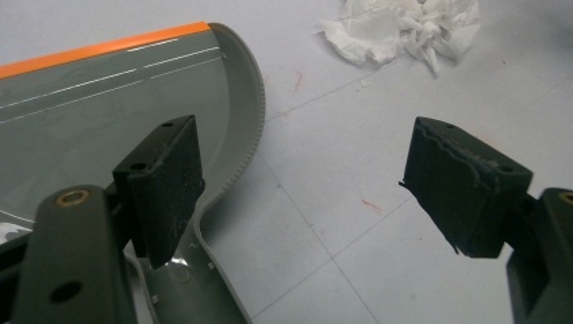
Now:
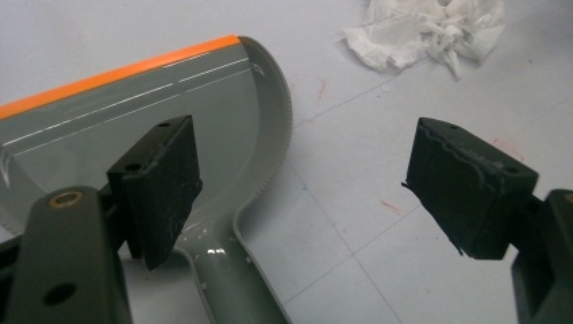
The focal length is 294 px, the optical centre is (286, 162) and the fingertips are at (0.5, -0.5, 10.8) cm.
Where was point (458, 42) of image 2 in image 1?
[436, 39]
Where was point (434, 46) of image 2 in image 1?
[412, 42]
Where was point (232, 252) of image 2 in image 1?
[193, 259]
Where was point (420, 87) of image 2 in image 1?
[400, 82]
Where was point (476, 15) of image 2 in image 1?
[453, 12]
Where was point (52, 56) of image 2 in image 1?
out of view
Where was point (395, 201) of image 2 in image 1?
[376, 200]
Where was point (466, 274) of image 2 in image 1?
[452, 278]
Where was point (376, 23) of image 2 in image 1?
[354, 17]
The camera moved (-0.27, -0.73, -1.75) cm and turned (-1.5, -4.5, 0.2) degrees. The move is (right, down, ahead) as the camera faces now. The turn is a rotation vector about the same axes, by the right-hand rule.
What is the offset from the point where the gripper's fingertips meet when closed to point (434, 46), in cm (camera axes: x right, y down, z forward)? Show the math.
Same point in image 1: (412, 42)
Lens distortion: small
With the camera's turn undone = (412, 42) rotated by (1.5, 4.5, -0.2) degrees = (442, 28)
Parallax in y = 28 - 46 = -18 px
Pixels from centre = 28 - 162 = -134 px
Depth = (focal length * move down - pixels from centre * move ahead) / parallax = (294 * (-0.73) - (-134) * (-1.75)) / (-18) = (-214.62 - 234.5) / (-18) = -449.12 / (-18) = 25.0 cm
Right of the camera = (x - centre x) * depth / focal length = (434 - 286) * 25.0 / 294 = 12.6 cm
Down from the camera = (y - centre y) * depth / focal length = (46 - 162) * 25.0 / 294 = -9.9 cm
Offset = (right, down, depth) - fingertips = (12.6, -9.9, 25.0) - (0.5, -0.5, 10.8) = (12.1, -9.4, 14.2) cm
Is that point where the fingertips would close? no
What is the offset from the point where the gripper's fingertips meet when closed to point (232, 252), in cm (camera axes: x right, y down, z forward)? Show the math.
Same point in image 1: (193, 259)
Lens distortion: small
With the camera's turn undone = (193, 259) rotated by (1.5, 4.5, -0.2) degrees = (219, 249)
Parallax in x = 219 - 232 = -13 px
Pixels from centre = 219 - 286 = -67 px
Depth = (focal length * move right - pixels from centre * move ahead) / parallax = (294 * (-0.27) - (-67) * (-1.75)) / (-13) = (-79.38 - 117.25) / (-13) = -196.63 / (-13) = 15.1 cm
Right of the camera = (x - centre x) * depth / focal length = (232 - 286) * 15.1 / 294 = -2.8 cm
Down from the camera = (y - centre y) * depth / focal length = (252 - 162) * 15.1 / 294 = 4.6 cm
Offset = (right, down, depth) - fingertips = (-2.8, 4.6, 15.1) - (0.5, -0.5, 10.8) = (-3.3, 5.1, 4.3) cm
Is that point where the fingertips would close? no
